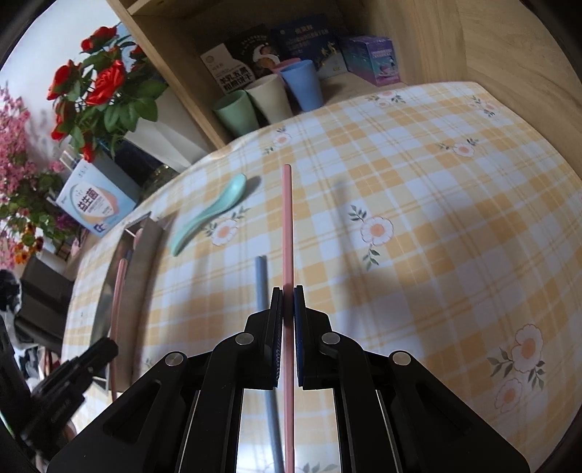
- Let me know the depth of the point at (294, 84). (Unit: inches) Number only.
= 14.1
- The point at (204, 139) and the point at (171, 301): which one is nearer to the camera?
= point at (171, 301)
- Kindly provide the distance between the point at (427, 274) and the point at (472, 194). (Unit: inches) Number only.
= 4.1
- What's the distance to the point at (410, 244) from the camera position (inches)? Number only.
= 6.6
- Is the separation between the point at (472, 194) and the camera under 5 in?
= nope
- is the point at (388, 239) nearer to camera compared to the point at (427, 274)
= nope
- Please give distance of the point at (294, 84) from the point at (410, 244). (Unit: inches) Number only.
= 14.5
